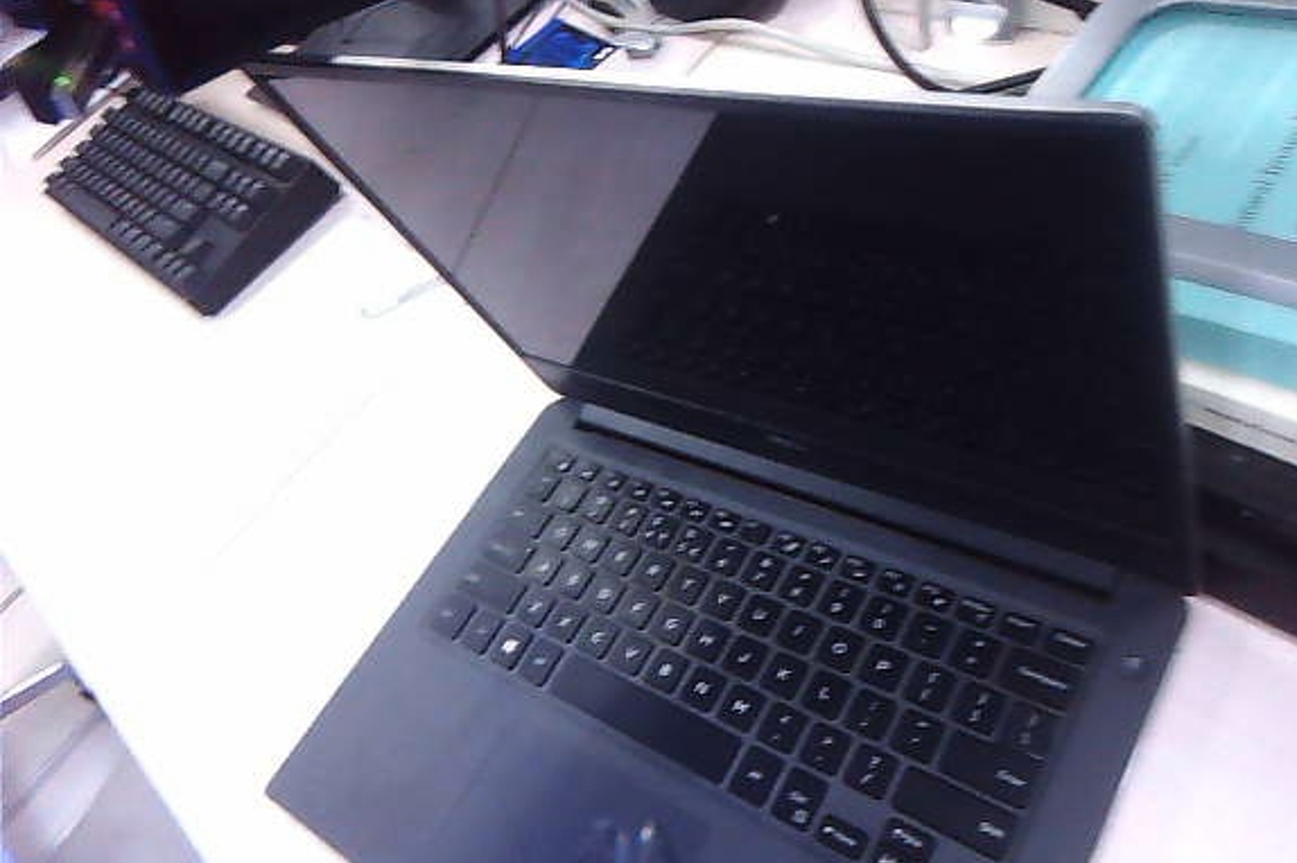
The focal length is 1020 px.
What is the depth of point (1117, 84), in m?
0.40
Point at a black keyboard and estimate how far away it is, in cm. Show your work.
Pixel: (204, 199)
Edges: (134, 261), (238, 128)
Apparent size = √((238 − 134)² + (261 − 128)²) = 169 px
Real size ≈ 13.3 cm
Distance from the camera = focal length × real size / apparent size = 1020 × 13.3 / 169 = 80.3 cm
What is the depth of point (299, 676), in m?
0.50
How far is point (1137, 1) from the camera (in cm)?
41.5
